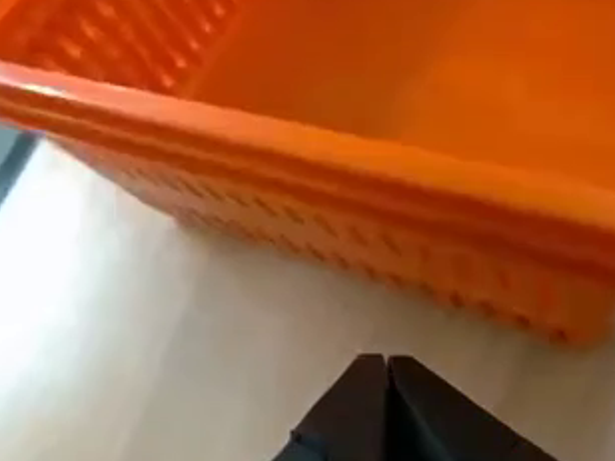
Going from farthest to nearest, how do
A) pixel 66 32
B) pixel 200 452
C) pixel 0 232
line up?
pixel 0 232, pixel 66 32, pixel 200 452

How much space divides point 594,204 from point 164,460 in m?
0.138

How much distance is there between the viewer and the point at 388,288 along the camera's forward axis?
0.194 meters

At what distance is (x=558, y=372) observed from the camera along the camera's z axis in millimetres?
175

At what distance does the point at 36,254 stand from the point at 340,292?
0.126 meters

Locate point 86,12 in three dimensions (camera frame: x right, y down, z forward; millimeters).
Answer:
(-72, -71, 219)

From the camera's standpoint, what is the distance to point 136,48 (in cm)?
23.5

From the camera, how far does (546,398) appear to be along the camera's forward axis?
17.2cm

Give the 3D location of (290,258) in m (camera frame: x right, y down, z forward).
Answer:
(-0.005, 0.009, 0.205)

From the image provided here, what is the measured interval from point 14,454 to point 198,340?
75mm

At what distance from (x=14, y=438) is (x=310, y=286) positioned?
0.112 metres

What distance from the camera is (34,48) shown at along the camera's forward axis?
20.6cm

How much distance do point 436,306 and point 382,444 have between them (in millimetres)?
125

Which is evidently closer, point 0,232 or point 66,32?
point 66,32

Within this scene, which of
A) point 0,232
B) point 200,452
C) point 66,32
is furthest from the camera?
point 0,232

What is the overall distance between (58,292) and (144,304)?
4.0 cm

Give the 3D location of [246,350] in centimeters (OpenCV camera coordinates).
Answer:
(-1.8, 3.6, 19.0)

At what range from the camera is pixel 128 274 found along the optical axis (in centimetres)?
22.4

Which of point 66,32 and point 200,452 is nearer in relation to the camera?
point 200,452

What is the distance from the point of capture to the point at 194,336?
19.9 centimetres

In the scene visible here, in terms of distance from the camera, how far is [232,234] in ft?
0.702

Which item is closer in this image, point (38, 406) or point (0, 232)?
point (38, 406)

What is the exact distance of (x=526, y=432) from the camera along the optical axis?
0.555 ft
